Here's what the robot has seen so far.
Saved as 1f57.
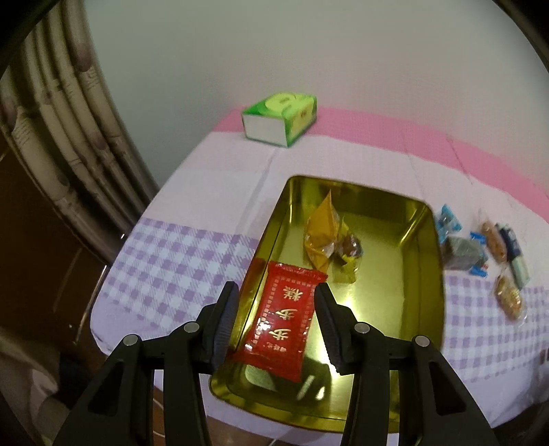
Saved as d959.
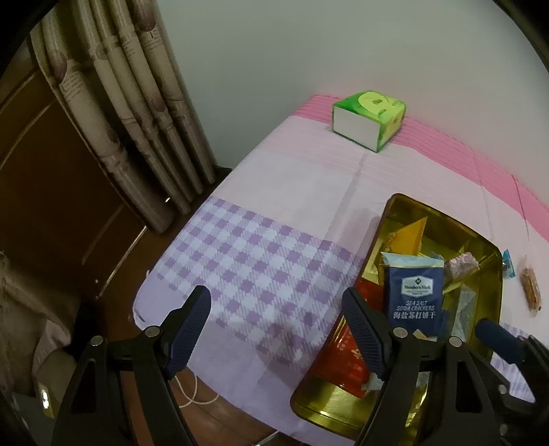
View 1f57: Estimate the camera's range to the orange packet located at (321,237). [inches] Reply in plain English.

The camera is separated from the orange packet located at (321,237) by 8.0 in.

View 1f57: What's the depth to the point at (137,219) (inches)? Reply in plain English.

The distance from the camera to the point at (137,219) is 32.7 in.

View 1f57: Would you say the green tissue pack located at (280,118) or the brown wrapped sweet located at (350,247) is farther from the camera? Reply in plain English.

Measured from the camera, the farther of the green tissue pack located at (280,118) and the brown wrapped sweet located at (350,247) is the green tissue pack.

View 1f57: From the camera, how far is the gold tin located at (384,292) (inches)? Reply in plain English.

The range from the camera to the gold tin located at (384,292) is 7.7 in.

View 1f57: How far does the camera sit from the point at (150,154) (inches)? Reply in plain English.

Along the camera's viewing axis, the point at (150,154) is 28.7 in out.

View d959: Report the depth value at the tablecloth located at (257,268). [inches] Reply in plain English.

Along the camera's viewing axis, the tablecloth located at (257,268) is 9.0 in out.

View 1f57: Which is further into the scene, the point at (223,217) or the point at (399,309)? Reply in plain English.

Given the point at (223,217) and the point at (399,309), the farther one from the lens is the point at (223,217).

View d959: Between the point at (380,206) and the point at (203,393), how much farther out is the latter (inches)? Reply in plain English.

The difference in camera distance, the point at (203,393) minus the point at (380,206), is 11.9 in.

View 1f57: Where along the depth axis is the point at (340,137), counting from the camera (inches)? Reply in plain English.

The point at (340,137) appears at a camera distance of 14.4 in.

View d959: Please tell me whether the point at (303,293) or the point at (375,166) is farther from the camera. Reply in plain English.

Of the point at (303,293) and the point at (375,166), the camera is farther from the point at (375,166).

